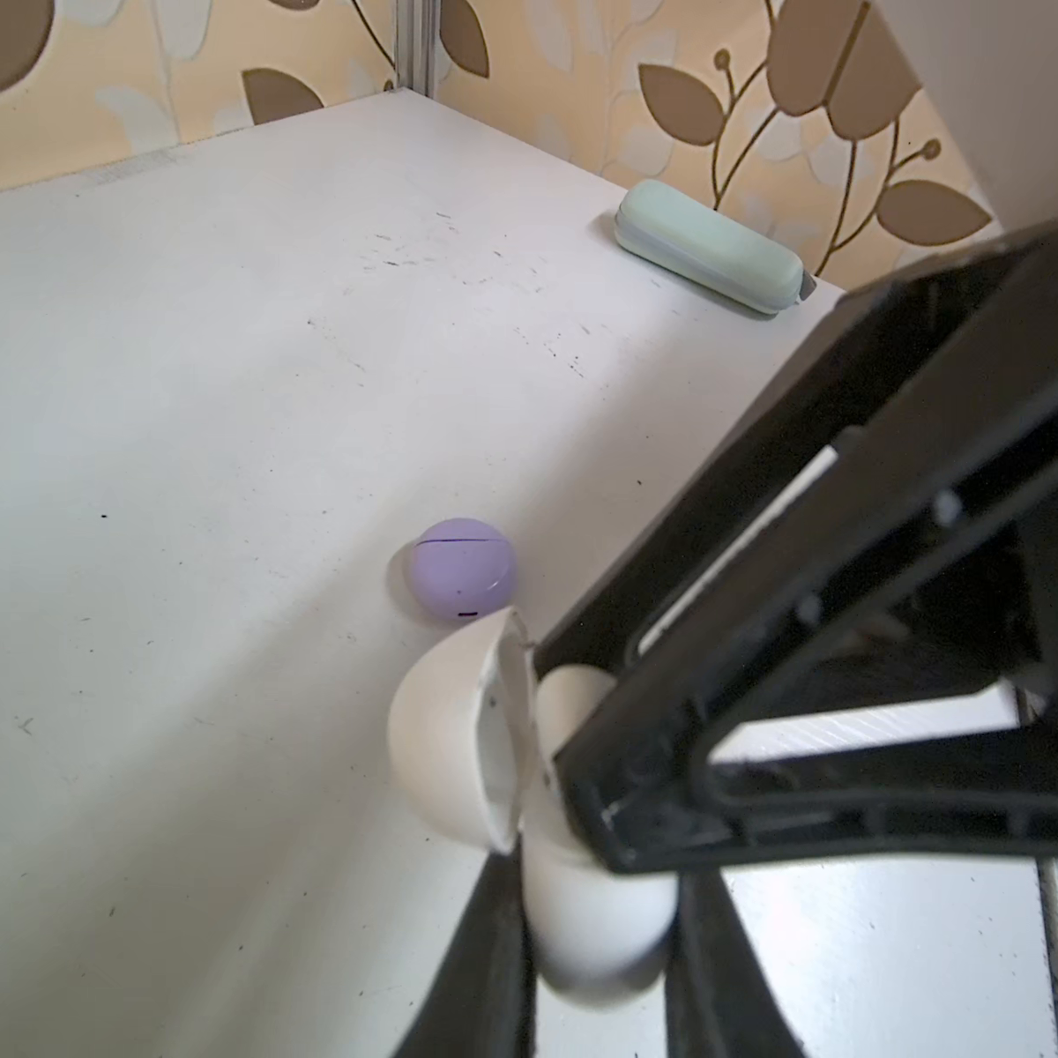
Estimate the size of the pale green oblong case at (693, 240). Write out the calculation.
Real size ~ 18.4 cm
Edges: (621, 204), (804, 296)
Size in pixels = sqrt((804 - 621)**2 + (296 - 204)**2) = 205 px
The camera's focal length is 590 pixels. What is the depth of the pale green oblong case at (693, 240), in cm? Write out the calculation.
Distance = focal length * real size / size in pixels = 590 * 18.4 / 205 = 53.0 cm
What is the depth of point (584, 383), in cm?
41.8
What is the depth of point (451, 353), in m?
0.40
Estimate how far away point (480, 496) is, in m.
0.33
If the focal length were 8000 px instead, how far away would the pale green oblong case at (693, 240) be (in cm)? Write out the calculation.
Distance = focal length * real size / size in pixels = 8000 * 18.4 / 205 = 718.0 cm
